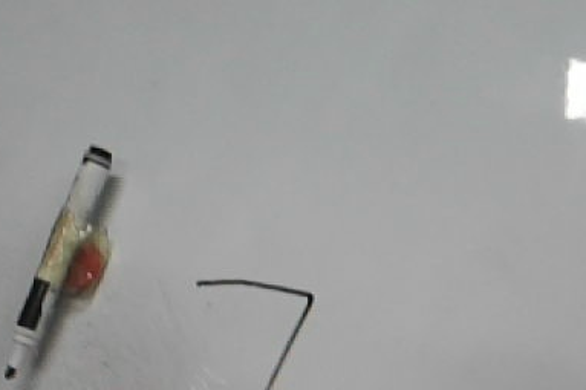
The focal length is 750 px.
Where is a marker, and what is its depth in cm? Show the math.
Location: (72, 225)
Edge pixels: (8, 379), (104, 150)
Apparent span = √((104 − 8)² + (379 − 150)²) = 248 px
True span ≈ 13.5 cm
Distance from the camera = focal length × true span / apparent span = 750 × 13.5 / 248 = 40.8 cm
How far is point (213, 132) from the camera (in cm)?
41.5
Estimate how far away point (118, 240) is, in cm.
42.7
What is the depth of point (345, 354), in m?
0.355
